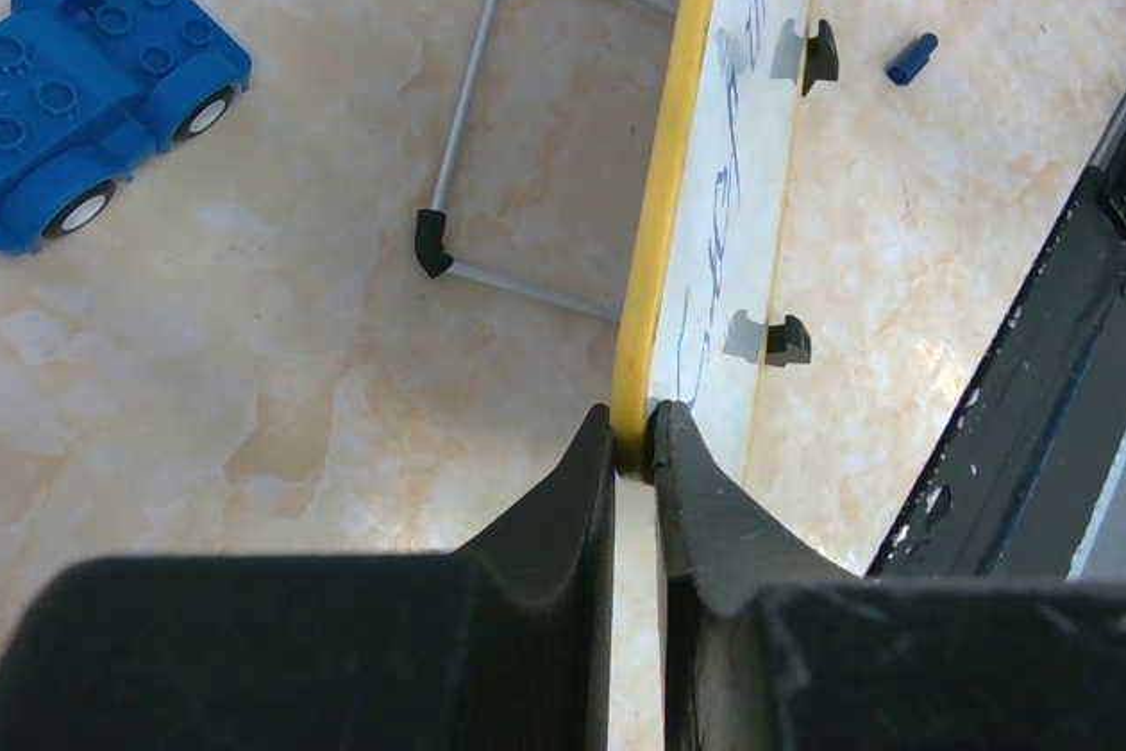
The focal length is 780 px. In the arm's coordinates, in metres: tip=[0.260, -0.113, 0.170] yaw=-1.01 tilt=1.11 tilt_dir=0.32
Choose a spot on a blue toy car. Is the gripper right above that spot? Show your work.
Blue toy car: at (22, 111)
Spot straight below the gripper: (454, 444)
Gap right in the image ≈ -0.133 m
Gap up in the image ≈ 0.086 m
Image right, in the arm's axes = (cos(yaw), sin(yaw)) = (cos(-1.01), sin(-1.01)) = (0.532, -0.847)
Image up, in the arm's axes = (-sin(yaw), cos(yaw)) = (0.847, 0.532)
Move = gap right × image right + gap up × image up = -0.133 × (0.532, -0.847) + 0.086 × (0.847, 0.532) = (0.002, 0.158) m
New position = tip + move = (0.260, -0.113) + (0.002, 0.158) = (0.262, 0.045) m
Length of the move = √(0.002² + 0.158²) = 0.158 m
Lined up (within 0.02 m)? 0.158 ≥ 0.02, so no
